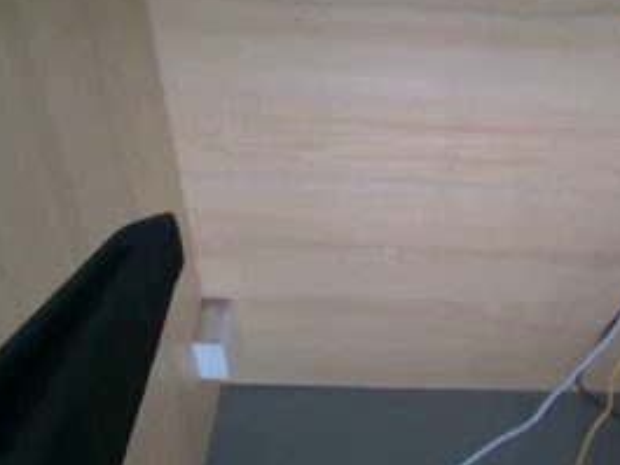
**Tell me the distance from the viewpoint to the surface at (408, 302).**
The surface at (408, 302) sits about 107.7 cm away.

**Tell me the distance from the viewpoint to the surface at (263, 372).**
The surface at (263, 372) sits about 120.0 cm away.

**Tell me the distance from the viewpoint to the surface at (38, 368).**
The surface at (38, 368) sits about 10.1 cm away.

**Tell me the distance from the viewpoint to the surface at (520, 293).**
The surface at (520, 293) sits about 105.3 cm away.

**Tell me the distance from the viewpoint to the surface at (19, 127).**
The surface at (19, 127) sits about 53.9 cm away.

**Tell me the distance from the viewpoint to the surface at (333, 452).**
The surface at (333, 452) sits about 115.9 cm away.

